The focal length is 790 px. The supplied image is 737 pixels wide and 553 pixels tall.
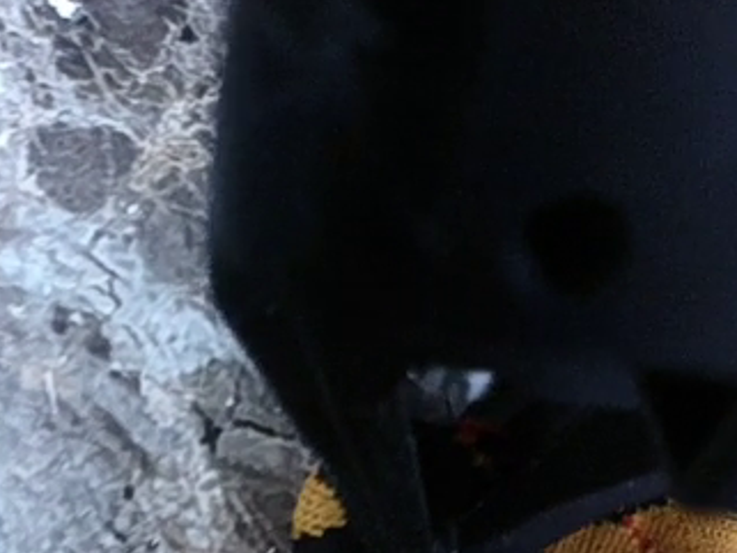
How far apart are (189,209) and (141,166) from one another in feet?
0.035

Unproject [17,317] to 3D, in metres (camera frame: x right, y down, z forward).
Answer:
(-0.054, 0.005, 0.112)

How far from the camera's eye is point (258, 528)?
0.118m

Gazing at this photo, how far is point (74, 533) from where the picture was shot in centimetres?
10.9

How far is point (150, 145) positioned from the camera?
0.406 feet

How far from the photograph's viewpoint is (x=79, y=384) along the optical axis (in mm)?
114

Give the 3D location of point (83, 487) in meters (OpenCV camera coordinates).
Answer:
(-0.043, 0.031, 0.111)

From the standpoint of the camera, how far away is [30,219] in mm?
116

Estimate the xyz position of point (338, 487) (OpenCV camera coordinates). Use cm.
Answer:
(-0.3, 2.4, 8.6)

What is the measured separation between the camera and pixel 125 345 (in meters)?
0.117

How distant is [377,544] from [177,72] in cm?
8.3

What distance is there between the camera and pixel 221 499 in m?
0.117

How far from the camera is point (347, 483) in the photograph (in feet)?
0.275

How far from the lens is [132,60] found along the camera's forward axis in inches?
4.94

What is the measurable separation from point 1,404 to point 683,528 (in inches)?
4.60

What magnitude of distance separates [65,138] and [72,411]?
0.044 m

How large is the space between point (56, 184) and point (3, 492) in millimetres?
49

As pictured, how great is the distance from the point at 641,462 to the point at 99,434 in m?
0.078
